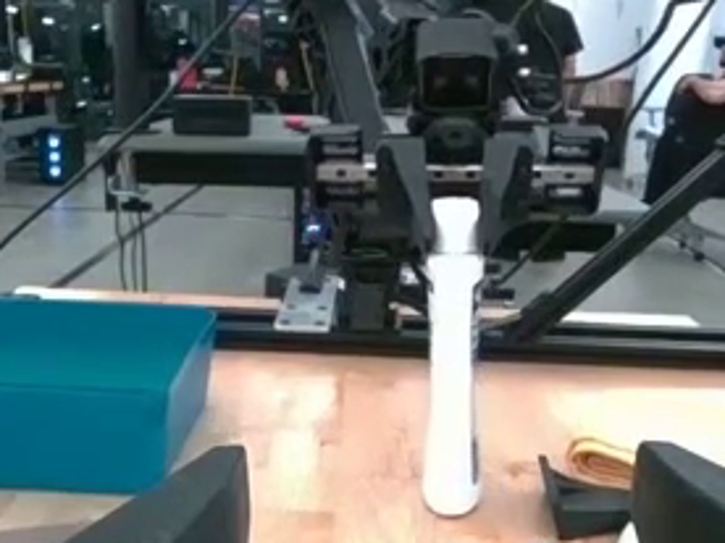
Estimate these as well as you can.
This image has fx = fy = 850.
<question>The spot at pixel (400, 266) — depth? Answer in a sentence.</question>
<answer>It's about 77.9 centimeters away.</answer>
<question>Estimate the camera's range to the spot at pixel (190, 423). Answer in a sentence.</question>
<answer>It's 58.3 centimeters away.</answer>
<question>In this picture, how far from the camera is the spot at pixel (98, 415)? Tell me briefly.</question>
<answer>Approximately 48.2 centimeters.</answer>
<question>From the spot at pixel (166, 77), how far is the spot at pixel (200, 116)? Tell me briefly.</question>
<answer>Around 8.8 centimeters.</answer>
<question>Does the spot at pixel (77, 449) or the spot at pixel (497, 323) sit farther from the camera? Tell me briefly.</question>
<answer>The spot at pixel (497, 323), I'd say.</answer>
